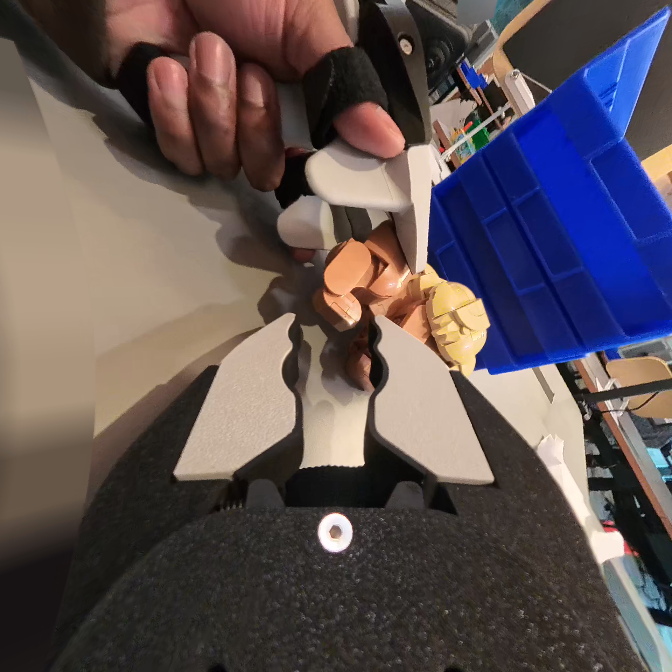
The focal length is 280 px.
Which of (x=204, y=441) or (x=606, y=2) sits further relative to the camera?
(x=606, y=2)

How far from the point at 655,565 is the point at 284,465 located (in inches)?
114.97

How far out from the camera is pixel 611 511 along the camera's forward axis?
205.7 centimetres

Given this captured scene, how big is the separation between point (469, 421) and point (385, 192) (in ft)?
0.339

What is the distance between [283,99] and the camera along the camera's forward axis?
135 mm

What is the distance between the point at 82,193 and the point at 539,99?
0.659m

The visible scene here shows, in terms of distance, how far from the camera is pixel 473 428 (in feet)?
0.244

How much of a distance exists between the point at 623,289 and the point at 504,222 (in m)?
0.102

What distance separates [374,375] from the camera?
10.7cm

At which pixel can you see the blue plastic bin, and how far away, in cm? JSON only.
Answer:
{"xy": [563, 236], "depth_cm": 22.8}

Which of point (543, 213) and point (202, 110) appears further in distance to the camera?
point (543, 213)

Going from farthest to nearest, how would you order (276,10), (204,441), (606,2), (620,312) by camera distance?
(606,2), (620,312), (276,10), (204,441)

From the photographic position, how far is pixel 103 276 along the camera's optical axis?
11.5 centimetres

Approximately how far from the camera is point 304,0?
0.348ft

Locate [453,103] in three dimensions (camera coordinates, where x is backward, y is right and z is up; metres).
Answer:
(-3.509, 1.461, 2.890)

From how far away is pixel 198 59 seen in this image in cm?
11.1

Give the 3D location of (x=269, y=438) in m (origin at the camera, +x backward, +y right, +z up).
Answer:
(-0.070, -0.016, -0.025)

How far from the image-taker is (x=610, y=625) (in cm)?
4.3
